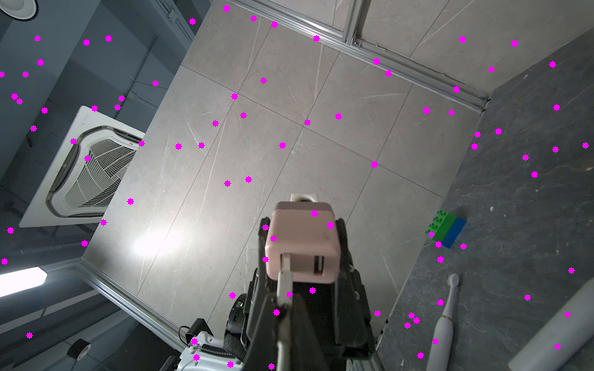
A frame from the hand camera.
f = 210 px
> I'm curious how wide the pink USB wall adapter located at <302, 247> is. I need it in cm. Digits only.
3.8
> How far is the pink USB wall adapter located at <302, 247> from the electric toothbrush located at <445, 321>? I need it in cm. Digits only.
40.4
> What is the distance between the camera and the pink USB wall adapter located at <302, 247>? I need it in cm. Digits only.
10.7
